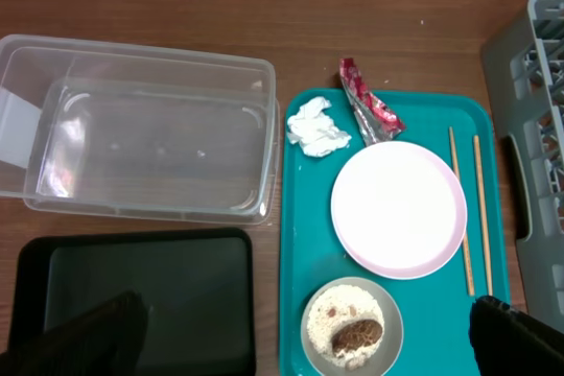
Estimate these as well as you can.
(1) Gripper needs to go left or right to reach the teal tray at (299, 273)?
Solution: left
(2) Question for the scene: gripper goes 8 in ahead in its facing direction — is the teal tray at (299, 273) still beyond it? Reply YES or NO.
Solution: YES.
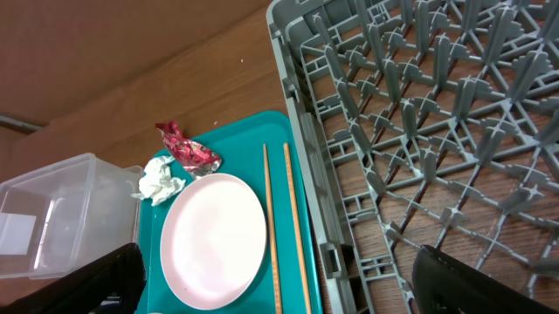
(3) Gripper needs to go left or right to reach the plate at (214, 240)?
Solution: left
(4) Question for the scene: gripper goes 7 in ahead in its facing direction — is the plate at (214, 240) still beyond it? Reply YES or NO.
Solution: YES.
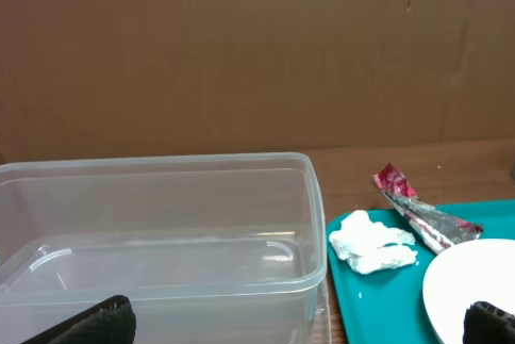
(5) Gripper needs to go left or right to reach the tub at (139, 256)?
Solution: left
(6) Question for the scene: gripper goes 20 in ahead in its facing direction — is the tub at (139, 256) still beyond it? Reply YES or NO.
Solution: NO.
